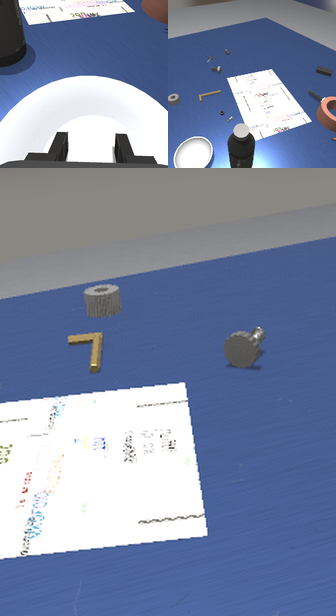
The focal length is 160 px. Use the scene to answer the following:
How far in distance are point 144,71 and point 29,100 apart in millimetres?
155

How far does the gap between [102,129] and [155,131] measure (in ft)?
0.17

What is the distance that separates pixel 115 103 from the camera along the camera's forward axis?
0.551ft

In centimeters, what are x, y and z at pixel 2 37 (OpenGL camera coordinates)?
(-7.9, 4.5, -16.2)

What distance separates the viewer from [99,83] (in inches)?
6.70

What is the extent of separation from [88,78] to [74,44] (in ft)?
0.27

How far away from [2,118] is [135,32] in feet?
0.78

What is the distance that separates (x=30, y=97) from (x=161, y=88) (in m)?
0.16

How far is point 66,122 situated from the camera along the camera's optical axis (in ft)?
0.51

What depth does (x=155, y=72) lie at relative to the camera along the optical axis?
0.22m

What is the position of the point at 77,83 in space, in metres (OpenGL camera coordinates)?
(-0.007, 0.000, -0.166)

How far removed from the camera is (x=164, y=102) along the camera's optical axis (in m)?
0.19

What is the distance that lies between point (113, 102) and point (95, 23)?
163 mm

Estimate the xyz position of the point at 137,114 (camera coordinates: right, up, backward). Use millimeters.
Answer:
(55, -31, -163)

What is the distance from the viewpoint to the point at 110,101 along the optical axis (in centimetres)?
16.8

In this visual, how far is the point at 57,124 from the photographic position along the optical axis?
0.15m

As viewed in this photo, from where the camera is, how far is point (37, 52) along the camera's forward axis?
21.2 centimetres

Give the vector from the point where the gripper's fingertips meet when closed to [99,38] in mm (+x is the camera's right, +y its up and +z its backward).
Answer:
(18, 119, -117)

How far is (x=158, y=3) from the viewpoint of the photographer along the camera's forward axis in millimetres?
298
